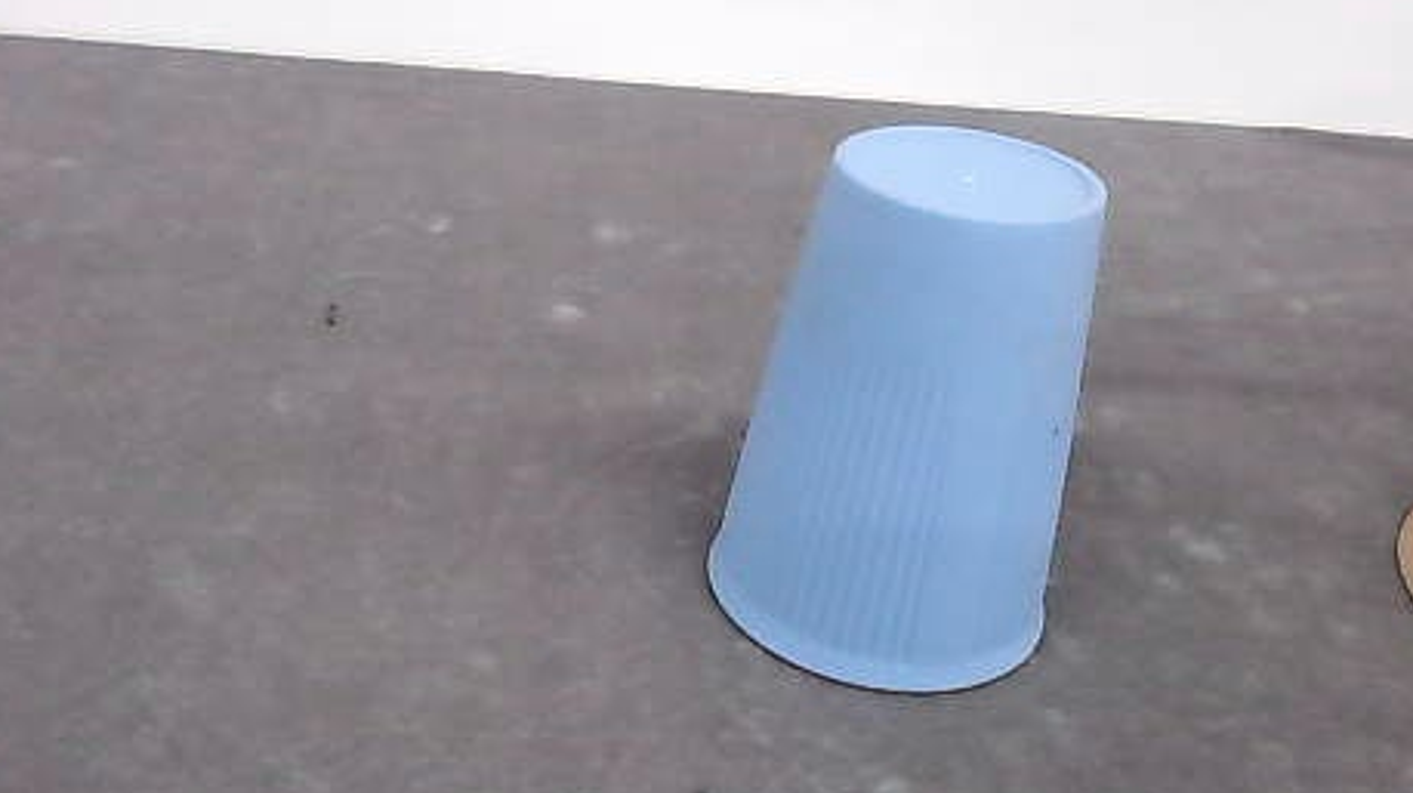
[request] From this vantage point, how far off is the cup?
[reply] 30.6 centimetres.
[request] Set the gripper width for the cup: how wide is it?
[reply] 6.9 centimetres.
[request] Please, the length of the cup?
[reply] 12.5 centimetres.
